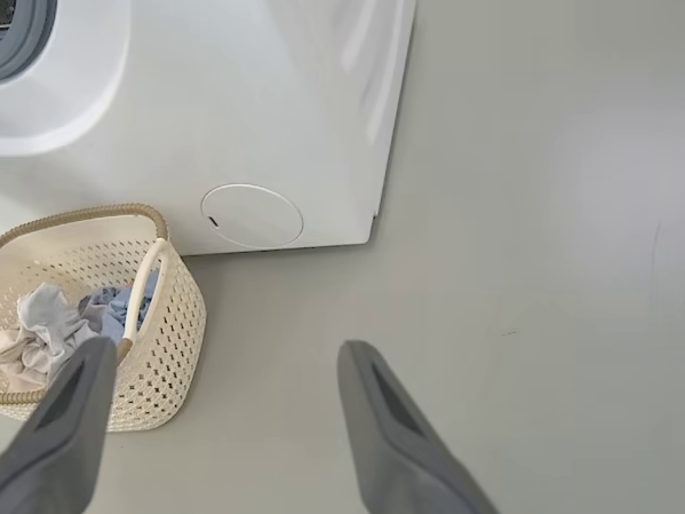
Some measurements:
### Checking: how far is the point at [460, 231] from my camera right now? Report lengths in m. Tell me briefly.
Approximately 0.583 metres.

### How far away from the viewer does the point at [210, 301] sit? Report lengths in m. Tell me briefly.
I'd say 0.628 metres.

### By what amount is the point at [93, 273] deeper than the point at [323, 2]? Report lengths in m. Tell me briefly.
0.173 metres behind.

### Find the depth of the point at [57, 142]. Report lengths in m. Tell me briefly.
0.514 metres or so.

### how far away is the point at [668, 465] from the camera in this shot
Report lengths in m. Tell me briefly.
Somewhere near 0.420 metres.

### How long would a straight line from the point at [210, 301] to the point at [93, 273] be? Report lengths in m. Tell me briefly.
My estimate is 0.157 metres.

